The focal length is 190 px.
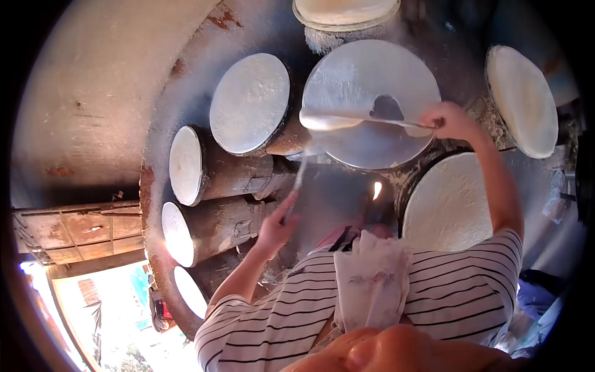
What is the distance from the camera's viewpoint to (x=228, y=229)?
1.021 metres

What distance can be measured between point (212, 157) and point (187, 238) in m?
0.429

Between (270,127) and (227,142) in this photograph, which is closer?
(270,127)

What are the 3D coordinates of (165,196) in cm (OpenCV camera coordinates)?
(-86.1, 10.5, 98.5)

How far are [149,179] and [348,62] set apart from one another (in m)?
1.166

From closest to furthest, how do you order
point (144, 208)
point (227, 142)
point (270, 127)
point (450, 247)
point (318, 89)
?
point (450, 247) → point (318, 89) → point (270, 127) → point (227, 142) → point (144, 208)

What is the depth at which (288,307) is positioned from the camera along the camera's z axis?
0.206 meters

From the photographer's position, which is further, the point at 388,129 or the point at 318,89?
the point at 318,89

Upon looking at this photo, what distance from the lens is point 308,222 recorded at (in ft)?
4.776

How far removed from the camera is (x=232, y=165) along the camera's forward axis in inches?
33.54

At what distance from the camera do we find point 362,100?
43.1 centimetres

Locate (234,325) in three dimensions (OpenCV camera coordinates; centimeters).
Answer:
(-8.2, 18.1, 17.4)

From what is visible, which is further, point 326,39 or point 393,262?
point 326,39

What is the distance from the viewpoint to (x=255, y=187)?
1.071 meters

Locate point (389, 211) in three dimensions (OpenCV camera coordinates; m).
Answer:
(0.604, 0.217, 1.194)

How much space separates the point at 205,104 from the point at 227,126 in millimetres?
491

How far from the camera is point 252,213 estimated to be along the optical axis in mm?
1225

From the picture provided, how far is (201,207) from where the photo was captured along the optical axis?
2.884 ft

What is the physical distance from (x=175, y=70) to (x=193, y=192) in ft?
1.991

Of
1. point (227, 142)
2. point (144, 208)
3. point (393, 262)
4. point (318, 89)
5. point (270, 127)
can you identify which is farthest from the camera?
point (144, 208)

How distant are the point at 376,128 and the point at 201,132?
711 millimetres

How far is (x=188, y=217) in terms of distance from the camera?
80.6 cm

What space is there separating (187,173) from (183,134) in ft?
0.635
